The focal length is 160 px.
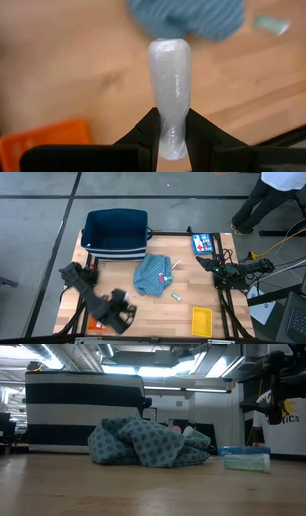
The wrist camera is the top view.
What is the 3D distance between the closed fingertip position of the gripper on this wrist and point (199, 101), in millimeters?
240

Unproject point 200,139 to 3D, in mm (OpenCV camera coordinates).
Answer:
(21, 24, 70)

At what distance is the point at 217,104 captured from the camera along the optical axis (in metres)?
0.339

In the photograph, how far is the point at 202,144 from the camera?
6.7 cm

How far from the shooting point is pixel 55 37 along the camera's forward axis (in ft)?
0.971

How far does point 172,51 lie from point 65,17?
300mm

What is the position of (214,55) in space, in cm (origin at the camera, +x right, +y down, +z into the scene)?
(13.2, -7.1, 33.8)

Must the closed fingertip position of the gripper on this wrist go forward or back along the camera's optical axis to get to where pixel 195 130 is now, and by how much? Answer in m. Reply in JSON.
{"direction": "back", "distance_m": 0.034}

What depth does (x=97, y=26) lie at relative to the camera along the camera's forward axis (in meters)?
0.307

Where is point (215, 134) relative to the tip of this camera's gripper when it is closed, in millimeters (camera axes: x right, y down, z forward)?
(17, 2, -41)

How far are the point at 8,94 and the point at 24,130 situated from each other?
0.239 ft

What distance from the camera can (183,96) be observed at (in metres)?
0.096

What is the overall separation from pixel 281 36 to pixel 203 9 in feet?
0.747

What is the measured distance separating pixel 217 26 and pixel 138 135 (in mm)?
283

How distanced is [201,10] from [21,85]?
361 mm

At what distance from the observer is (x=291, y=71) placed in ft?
1.188

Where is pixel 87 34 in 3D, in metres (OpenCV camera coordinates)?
(-0.132, -0.105, 0.304)

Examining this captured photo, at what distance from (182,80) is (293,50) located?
0.421 m

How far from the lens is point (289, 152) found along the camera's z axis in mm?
35

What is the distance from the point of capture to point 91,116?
30.5 cm

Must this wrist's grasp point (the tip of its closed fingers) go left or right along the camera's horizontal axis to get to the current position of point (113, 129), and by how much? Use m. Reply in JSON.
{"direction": "left", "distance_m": 0.092}

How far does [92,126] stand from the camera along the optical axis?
30.4cm
